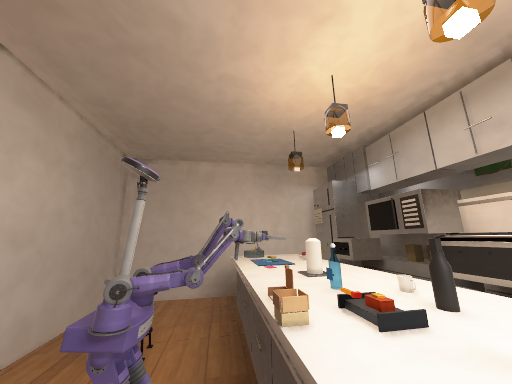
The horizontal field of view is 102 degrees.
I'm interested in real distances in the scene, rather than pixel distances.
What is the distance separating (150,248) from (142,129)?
2.51 m

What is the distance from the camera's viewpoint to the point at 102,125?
11.233 ft

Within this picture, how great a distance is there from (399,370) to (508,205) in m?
2.75

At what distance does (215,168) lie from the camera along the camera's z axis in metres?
5.12

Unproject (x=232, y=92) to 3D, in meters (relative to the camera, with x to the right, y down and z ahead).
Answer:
(-0.308, -1.304, 2.695)

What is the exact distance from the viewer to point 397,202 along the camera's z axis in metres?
2.86

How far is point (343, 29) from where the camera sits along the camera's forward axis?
6.221ft

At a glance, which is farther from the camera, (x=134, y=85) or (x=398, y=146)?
(x=398, y=146)

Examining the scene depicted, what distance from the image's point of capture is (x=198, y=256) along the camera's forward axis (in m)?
1.34

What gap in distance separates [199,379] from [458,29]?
10.329 ft

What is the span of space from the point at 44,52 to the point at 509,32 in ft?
14.91

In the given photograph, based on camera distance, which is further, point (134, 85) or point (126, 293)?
point (134, 85)

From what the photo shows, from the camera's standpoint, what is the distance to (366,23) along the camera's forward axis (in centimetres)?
184.6

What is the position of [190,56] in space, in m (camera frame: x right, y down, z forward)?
(-0.686, -1.418, 2.152)

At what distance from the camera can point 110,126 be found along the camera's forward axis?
11.345 feet

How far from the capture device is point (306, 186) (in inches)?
214.10

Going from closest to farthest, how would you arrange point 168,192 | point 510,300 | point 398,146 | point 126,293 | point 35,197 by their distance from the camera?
1. point 126,293
2. point 510,300
3. point 35,197
4. point 398,146
5. point 168,192

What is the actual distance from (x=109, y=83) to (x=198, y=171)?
2.68 metres

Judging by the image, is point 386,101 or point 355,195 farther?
point 355,195

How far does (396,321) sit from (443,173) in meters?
3.06

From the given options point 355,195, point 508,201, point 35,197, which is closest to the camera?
point 508,201

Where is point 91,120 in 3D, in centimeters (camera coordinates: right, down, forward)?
(-262.0, -113.9, 327.6)

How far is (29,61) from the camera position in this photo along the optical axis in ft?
7.16
